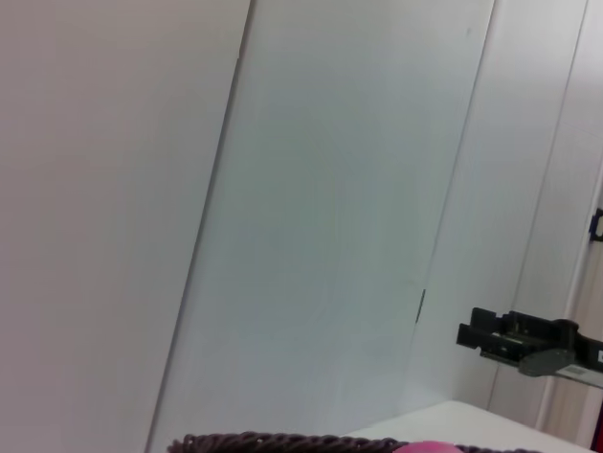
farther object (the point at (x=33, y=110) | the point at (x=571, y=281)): point at (x=571, y=281)
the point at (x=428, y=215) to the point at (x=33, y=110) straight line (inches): 19
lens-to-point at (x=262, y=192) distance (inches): 18
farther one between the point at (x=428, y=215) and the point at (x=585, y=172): point at (x=585, y=172)
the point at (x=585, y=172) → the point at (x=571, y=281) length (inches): 9
